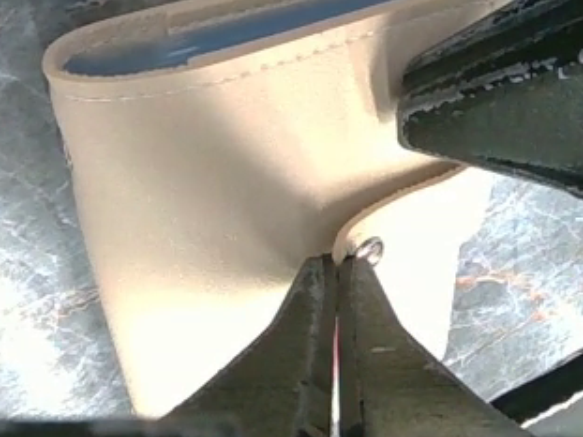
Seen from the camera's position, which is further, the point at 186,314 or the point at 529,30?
the point at 186,314

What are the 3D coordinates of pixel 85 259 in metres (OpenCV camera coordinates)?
(-0.038, 0.007, 0.153)

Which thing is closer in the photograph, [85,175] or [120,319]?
[85,175]

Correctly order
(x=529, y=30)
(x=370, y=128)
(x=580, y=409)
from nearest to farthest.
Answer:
(x=529, y=30) < (x=370, y=128) < (x=580, y=409)

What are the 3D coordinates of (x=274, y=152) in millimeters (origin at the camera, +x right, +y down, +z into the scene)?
(-2, -11, 130)

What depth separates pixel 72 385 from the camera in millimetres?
177

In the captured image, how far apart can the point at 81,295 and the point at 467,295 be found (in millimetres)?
110

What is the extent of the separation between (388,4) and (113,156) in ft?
0.159

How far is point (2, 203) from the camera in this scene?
0.447ft

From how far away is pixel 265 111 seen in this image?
12.5cm

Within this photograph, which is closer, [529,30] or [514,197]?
[529,30]

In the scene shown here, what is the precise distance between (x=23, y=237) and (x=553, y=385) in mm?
220

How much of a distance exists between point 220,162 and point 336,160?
0.069ft

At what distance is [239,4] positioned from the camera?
0.125 metres

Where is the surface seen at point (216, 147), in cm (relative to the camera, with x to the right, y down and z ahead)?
(-1.1, -1.1, 12.5)

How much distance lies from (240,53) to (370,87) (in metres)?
0.025

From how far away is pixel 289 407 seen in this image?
0.270 ft

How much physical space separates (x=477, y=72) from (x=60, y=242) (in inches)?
3.10

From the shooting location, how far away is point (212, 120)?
4.78 inches

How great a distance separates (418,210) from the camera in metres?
0.150

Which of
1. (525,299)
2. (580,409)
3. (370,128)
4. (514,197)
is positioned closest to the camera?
(370,128)

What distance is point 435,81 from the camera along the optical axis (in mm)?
123

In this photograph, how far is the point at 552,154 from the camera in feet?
0.403
